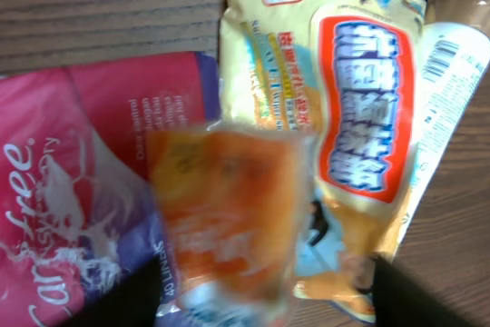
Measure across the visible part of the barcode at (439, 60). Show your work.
Real span ~ 2.4 cm
Opposite edges: (430, 80), (449, 41)
Apparent span = sqrt((449 - 430)**2 + (80 - 41)**2) = 43 px
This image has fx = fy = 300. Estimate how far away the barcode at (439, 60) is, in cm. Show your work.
Distance from the camera = focal length * real span / apparent span = 300 * 2.4 / 43 = 16.7 cm
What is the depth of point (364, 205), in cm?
13.8
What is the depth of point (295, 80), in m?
0.154
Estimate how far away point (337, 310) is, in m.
0.232
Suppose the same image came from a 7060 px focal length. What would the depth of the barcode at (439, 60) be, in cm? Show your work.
Distance from the camera = focal length * real span / apparent span = 7060 * 2.4 / 43 = 394.0 cm
